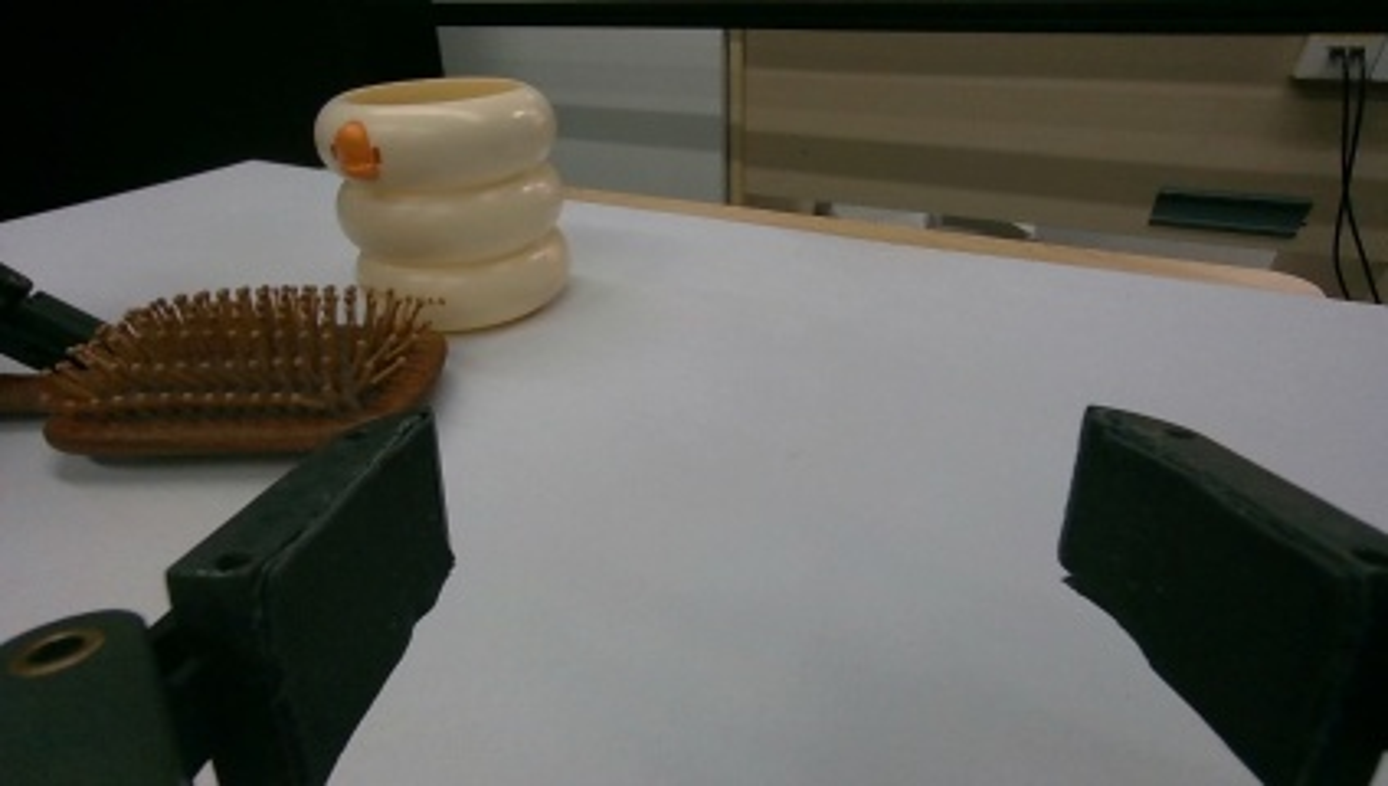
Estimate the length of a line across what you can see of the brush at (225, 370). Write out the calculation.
True span ≈ 14.2 cm
Edges: (50, 370), (440, 370)
Span in pixels = 440 − 50 = 390 px
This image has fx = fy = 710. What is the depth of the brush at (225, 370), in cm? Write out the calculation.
Depth = focal length × true span / span in pixels = 710 × 14.2 / 390 = 25.9 cm
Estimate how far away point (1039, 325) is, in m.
0.321
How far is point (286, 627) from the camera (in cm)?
6.1
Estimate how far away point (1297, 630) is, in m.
0.065
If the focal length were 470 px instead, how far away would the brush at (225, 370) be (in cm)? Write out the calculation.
Depth = focal length × true span / span in pixels = 470 × 14.2 / 390 = 17.1 cm
